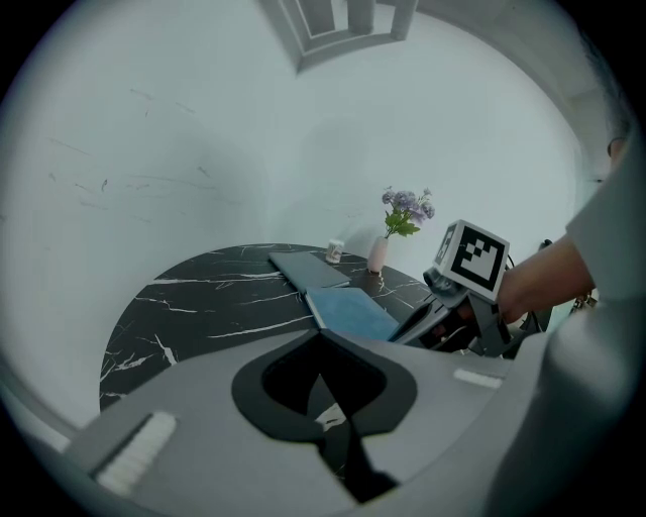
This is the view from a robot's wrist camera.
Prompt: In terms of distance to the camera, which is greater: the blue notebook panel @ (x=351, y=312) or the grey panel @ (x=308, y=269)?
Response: the grey panel

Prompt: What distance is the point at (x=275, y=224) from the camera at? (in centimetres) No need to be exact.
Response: about 73 centimetres

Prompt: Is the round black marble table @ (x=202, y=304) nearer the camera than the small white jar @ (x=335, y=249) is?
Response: yep

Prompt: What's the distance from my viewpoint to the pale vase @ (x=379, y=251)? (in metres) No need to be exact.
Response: about 0.51 metres

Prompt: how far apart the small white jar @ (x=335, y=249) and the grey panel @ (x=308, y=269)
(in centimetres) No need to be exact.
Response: about 15 centimetres

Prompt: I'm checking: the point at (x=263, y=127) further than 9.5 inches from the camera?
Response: yep

